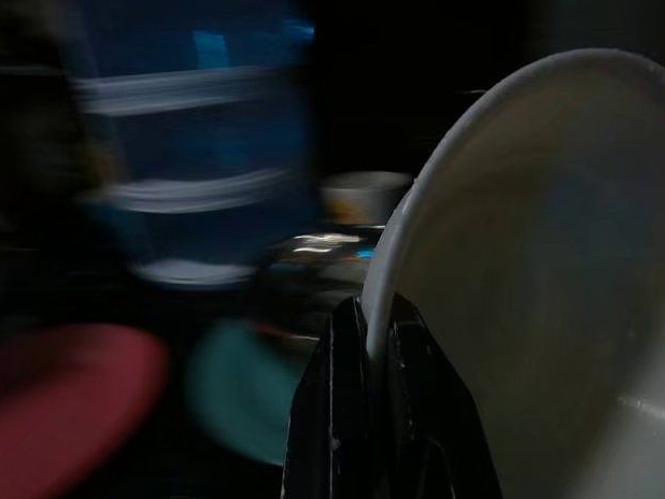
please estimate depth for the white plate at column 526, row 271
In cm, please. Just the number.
13.7
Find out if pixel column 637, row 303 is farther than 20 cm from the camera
No.
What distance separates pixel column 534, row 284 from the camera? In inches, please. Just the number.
5.5
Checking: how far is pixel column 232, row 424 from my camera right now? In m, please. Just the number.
0.278
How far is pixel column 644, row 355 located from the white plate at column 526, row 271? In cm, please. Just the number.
5.8
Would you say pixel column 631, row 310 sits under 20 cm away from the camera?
Yes.
